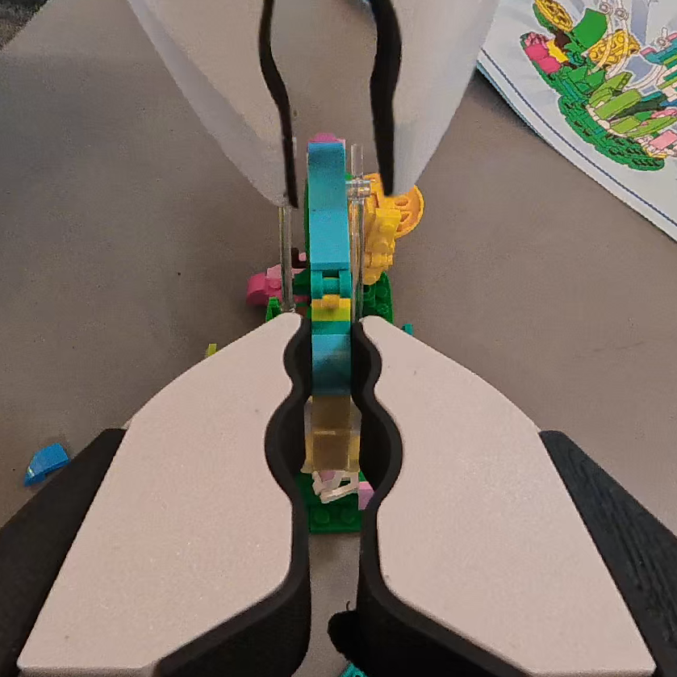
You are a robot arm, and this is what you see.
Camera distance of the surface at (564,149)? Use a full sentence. The surface at (564,149) is at a depth of 0.299 metres.
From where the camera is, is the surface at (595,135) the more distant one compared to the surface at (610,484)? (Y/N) Y
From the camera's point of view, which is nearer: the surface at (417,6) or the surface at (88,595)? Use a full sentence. Weighing the surface at (417,6) against the surface at (88,595) for camera distance, the nearer is the surface at (88,595).
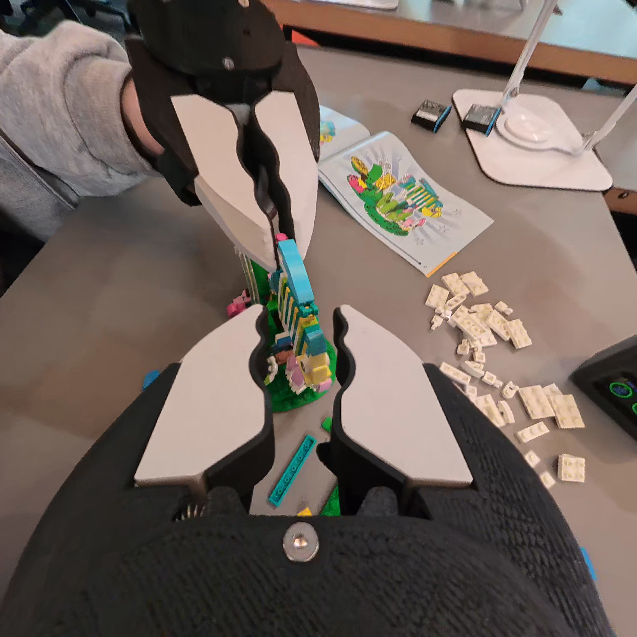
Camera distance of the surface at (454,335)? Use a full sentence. The surface at (454,335) is at a depth of 0.275 metres.
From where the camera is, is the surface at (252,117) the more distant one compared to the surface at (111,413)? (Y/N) N
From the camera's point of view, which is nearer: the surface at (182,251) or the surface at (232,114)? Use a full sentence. Weighing the surface at (182,251) against the surface at (232,114) for camera distance, the nearer is the surface at (232,114).
